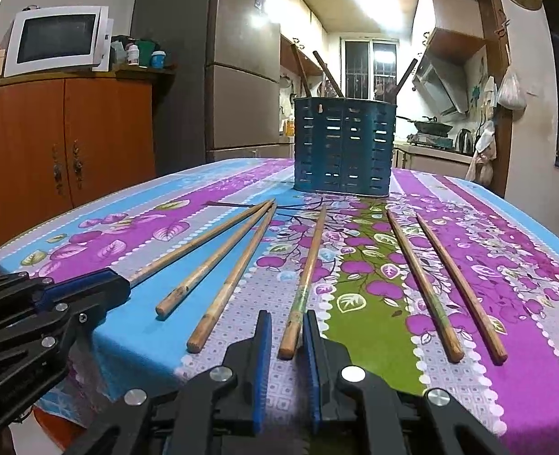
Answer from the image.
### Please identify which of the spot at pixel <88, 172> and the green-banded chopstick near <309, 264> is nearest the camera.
The closer one is the green-banded chopstick near <309, 264>.

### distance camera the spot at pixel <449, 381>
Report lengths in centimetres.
The depth is 8.9cm.

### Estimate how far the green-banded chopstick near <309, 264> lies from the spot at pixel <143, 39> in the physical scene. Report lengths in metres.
Roughly 1.311m.

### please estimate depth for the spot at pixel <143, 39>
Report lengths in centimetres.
The spot at pixel <143, 39> sits about 92.5cm away.

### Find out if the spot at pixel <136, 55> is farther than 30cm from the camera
yep

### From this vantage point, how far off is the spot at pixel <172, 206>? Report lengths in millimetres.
The depth is 351mm.

